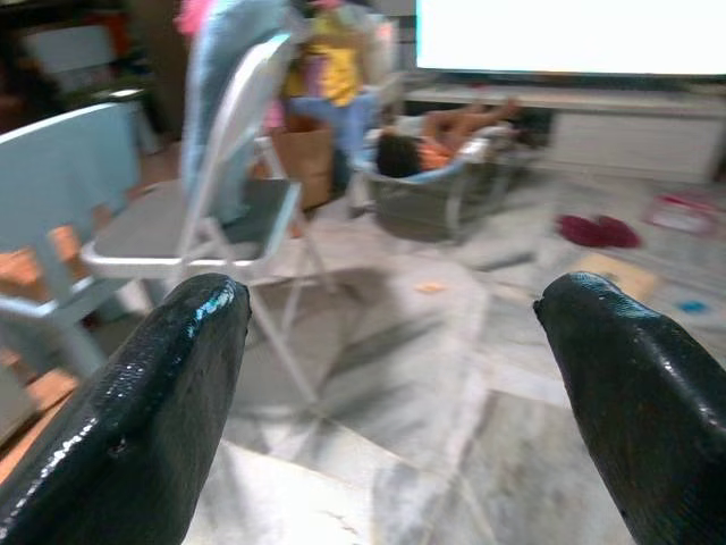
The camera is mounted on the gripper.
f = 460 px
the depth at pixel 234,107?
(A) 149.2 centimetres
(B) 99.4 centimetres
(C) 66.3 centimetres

C

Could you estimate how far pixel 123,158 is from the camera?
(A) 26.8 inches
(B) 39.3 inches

B

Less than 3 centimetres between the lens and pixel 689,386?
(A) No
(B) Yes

A

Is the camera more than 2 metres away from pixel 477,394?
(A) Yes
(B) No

B

